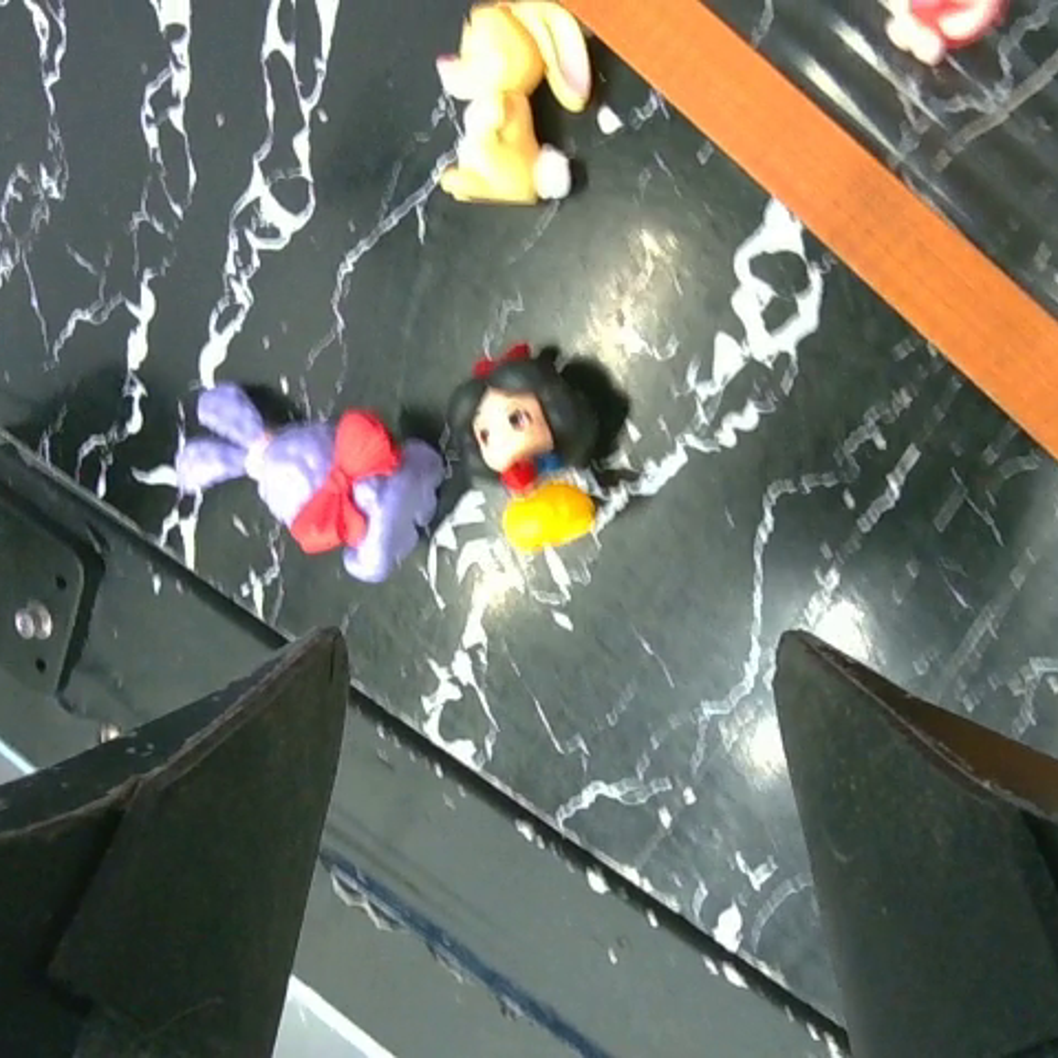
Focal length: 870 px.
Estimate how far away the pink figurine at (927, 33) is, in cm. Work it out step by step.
Real span ≈ 1.9 cm
Edge pixels: (887, 33), (988, 33)
Span in the image = 988 − 887 = 101 px
Distance from the camera = focal length × real span / span in the image = 870 × 1.9 / 101 = 16.4 cm
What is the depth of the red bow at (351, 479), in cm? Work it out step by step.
Real span ≈ 4.1 cm
Edge pixels: (318, 552), (379, 422)
Span in the image = √((379 − 318)² + (552 − 422)²) = 144 px
Distance from the camera = focal length × real span / span in the image = 870 × 4.1 / 144 = 24.8 cm
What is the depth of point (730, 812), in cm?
25.6
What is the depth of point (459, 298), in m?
0.255
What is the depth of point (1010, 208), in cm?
19.9
